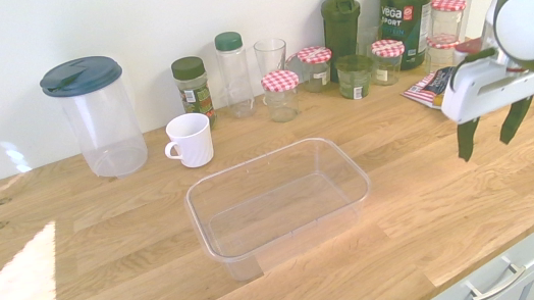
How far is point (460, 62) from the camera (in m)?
0.514
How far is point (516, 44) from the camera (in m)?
0.393
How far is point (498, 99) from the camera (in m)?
0.566
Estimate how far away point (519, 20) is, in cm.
38.0
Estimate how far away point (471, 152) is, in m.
0.625
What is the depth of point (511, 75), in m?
0.552
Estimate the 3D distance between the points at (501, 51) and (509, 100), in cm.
9.5
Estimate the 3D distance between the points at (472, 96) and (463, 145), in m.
0.112
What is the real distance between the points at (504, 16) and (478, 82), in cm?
14.2
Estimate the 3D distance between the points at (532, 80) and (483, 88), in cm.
9.2
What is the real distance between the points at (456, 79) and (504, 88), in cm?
8.6
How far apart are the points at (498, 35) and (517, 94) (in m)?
0.203
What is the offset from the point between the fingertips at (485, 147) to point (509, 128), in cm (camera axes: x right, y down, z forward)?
3.6, -3.1, -0.5
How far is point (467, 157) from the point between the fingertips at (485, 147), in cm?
4.9
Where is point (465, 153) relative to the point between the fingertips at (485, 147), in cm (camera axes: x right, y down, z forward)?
-4.3, 0.9, -2.4
